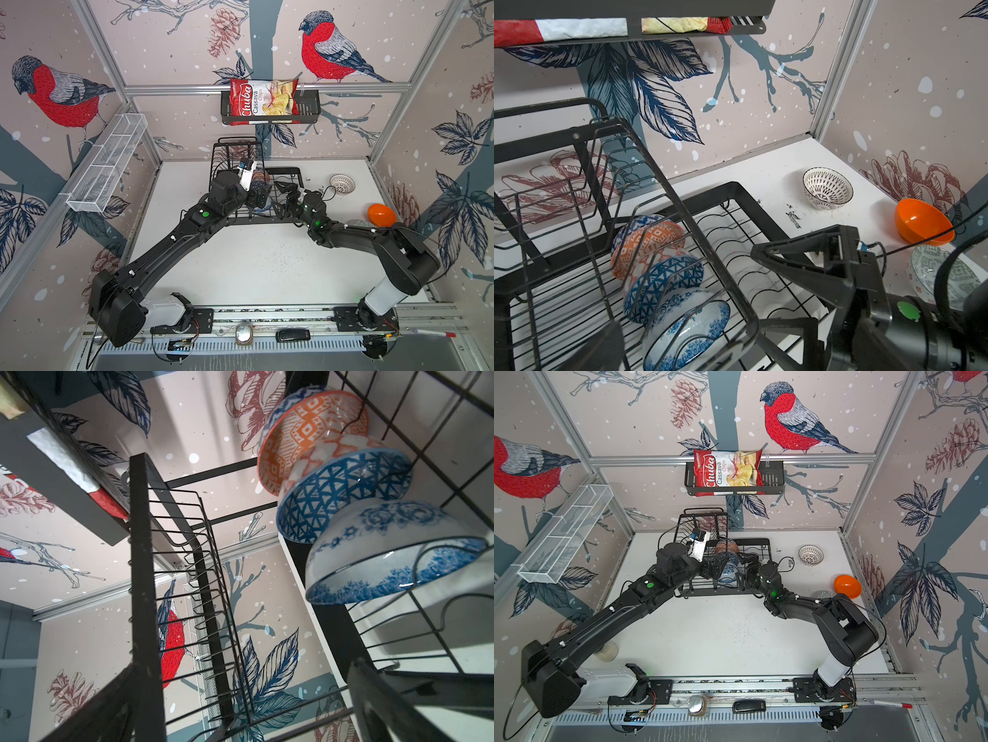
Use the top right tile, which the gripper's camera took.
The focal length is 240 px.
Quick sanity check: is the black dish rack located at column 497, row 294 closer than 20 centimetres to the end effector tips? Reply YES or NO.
NO

